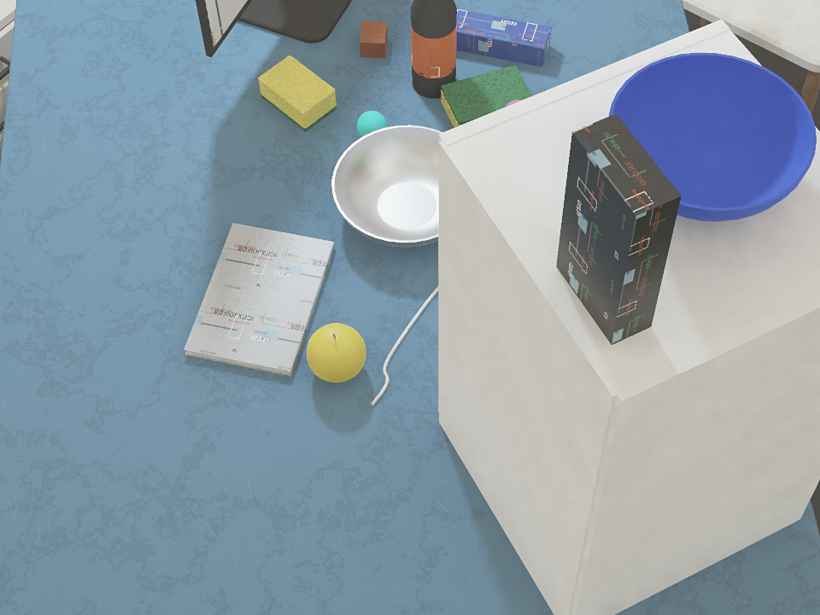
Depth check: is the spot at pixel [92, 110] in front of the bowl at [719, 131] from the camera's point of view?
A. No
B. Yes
A
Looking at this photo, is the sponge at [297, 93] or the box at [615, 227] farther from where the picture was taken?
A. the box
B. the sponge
B
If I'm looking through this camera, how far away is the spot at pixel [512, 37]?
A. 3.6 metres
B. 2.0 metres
B
